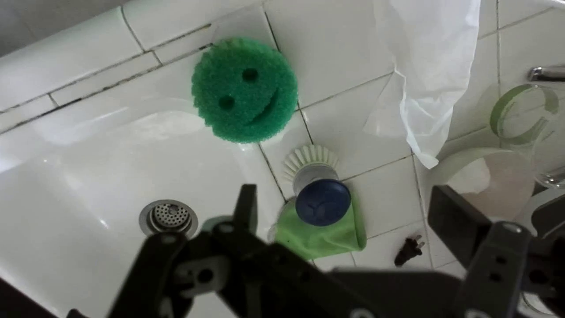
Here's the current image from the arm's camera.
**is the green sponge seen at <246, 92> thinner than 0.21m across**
yes

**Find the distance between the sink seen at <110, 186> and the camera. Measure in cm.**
59.1

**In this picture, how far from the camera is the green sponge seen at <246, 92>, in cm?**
29.8

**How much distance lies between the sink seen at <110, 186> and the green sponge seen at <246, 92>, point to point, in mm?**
422

